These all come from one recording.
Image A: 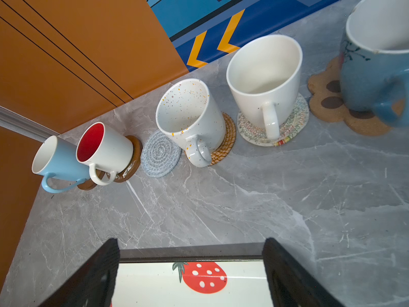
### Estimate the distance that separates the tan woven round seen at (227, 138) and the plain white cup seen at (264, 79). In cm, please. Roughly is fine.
10

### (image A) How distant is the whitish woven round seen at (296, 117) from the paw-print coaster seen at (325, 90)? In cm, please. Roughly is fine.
5

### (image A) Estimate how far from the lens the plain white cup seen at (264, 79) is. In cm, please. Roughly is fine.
25

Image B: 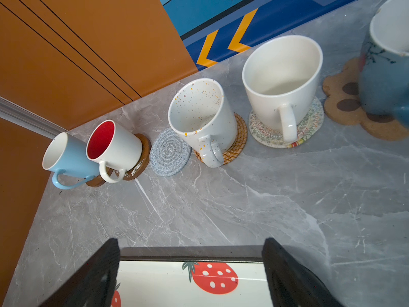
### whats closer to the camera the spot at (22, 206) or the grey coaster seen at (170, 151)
grey coaster seen at (170, 151)

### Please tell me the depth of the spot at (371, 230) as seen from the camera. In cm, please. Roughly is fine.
20

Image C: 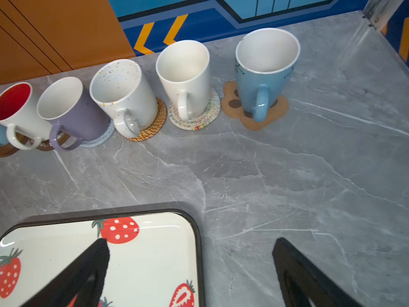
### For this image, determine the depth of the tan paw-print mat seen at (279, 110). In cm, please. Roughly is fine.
32

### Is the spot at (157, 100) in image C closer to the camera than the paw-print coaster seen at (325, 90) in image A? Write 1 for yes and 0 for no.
0

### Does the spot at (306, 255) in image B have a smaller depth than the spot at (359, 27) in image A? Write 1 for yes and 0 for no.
0

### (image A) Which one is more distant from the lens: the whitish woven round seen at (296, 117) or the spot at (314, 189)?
whitish woven round seen at (296, 117)

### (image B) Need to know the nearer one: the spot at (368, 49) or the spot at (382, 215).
spot at (368, 49)

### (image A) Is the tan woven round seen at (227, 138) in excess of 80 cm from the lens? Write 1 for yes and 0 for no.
0

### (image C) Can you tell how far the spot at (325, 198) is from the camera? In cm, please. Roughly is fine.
26

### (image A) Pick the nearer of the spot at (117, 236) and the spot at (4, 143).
spot at (117, 236)

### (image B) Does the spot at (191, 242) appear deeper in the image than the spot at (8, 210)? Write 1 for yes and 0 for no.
0

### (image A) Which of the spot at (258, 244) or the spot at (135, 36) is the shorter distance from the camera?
spot at (258, 244)

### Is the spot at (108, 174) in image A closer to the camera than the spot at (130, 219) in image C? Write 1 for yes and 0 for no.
0

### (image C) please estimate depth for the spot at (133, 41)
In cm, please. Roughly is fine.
43

